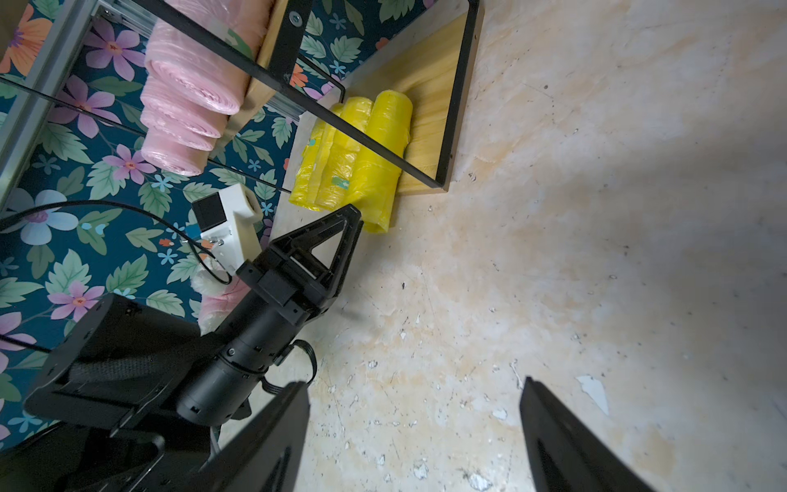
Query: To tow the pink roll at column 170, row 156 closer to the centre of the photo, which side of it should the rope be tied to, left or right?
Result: Right
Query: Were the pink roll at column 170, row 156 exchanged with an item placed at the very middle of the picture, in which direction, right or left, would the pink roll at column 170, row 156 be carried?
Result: Right
